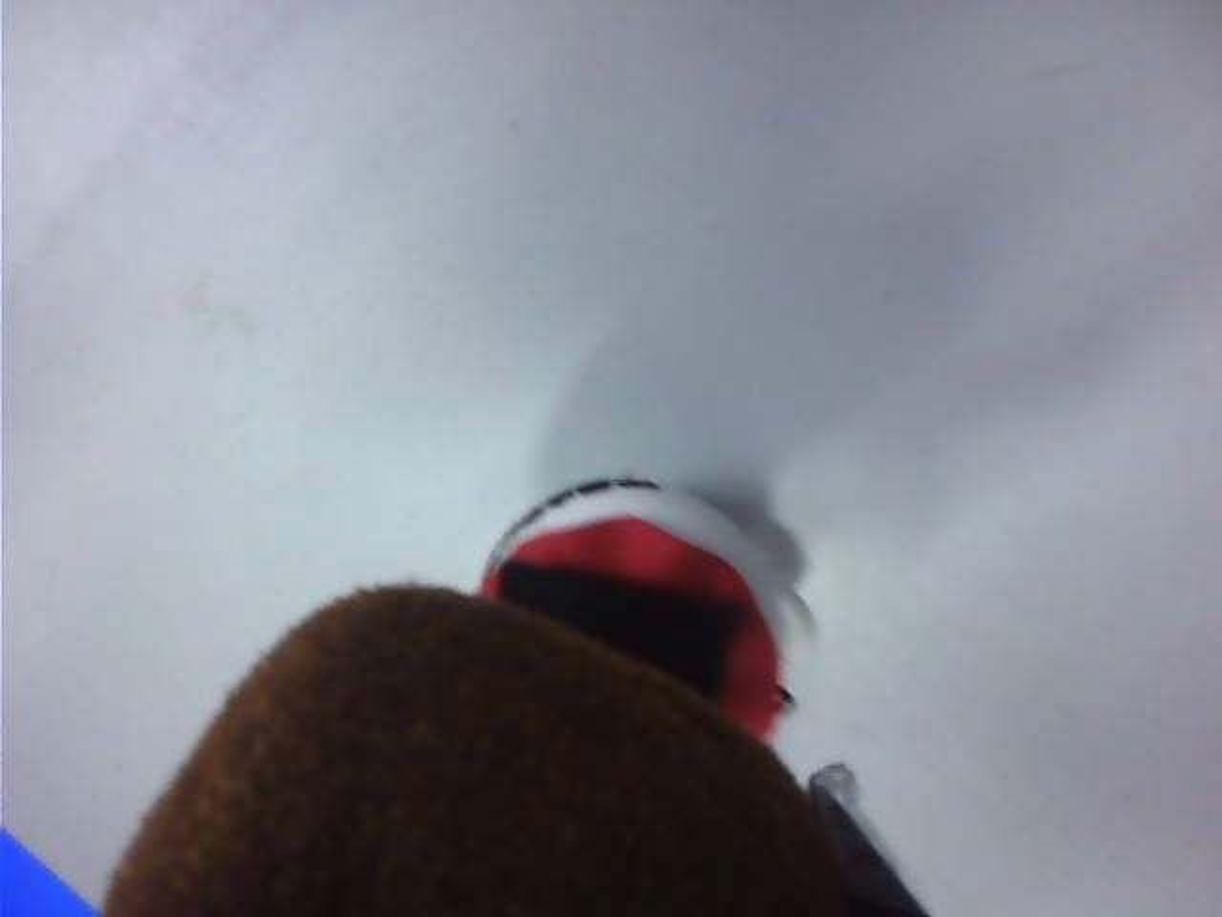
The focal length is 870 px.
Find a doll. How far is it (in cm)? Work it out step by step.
Location: (642, 602)
Edges: (528, 514), (784, 646)
Size in pixels = √((784 − 528)² + (646 − 514)²) = 288 px
True size ≈ 4.6 cm
Distance = focal length × true size / size in pixels = 870 × 4.6 / 288 = 13.9 cm
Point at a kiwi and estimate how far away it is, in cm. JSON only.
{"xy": [480, 784], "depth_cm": 6.9}
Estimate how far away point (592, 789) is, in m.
0.073
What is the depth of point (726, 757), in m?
0.084
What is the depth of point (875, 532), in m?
0.175
